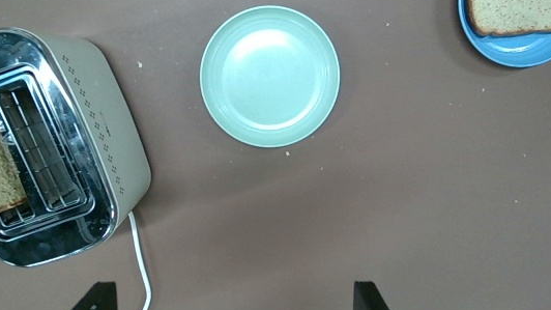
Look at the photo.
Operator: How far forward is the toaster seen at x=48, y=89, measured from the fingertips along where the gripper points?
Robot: Estimated 252 mm.
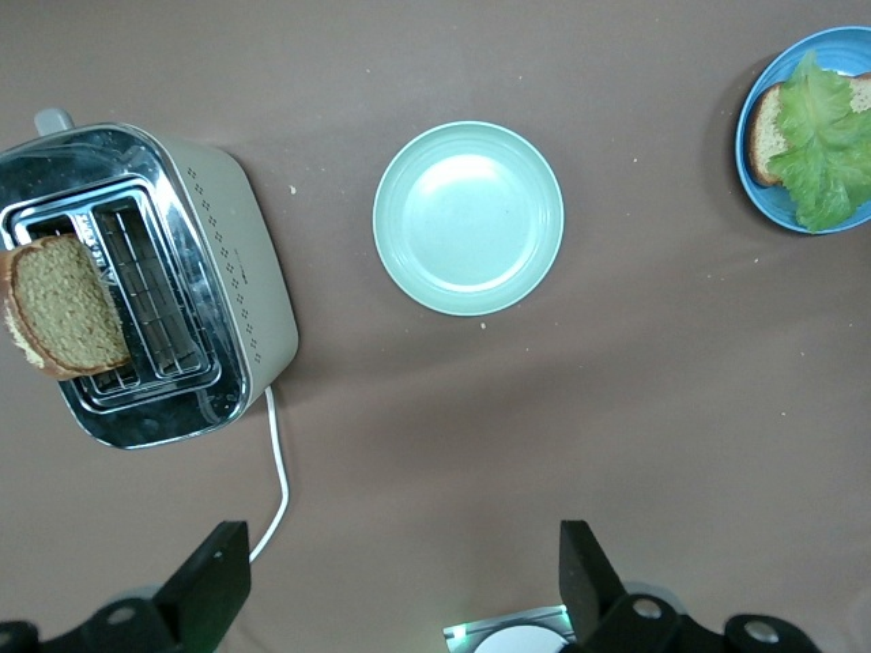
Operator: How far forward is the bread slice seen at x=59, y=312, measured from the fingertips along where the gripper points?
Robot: Estimated 223 mm.
